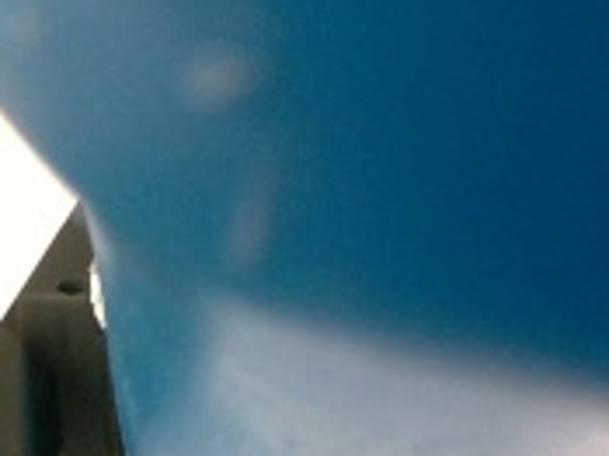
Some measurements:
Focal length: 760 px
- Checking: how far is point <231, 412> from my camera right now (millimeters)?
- 64 millimeters
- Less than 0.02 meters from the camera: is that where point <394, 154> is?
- Nope
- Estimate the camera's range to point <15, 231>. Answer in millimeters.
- 358 millimeters
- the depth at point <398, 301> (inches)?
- 1.9 inches
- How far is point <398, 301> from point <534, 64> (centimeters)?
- 1.8 centimeters
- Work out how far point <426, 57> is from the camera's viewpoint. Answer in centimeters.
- 3.8 centimeters
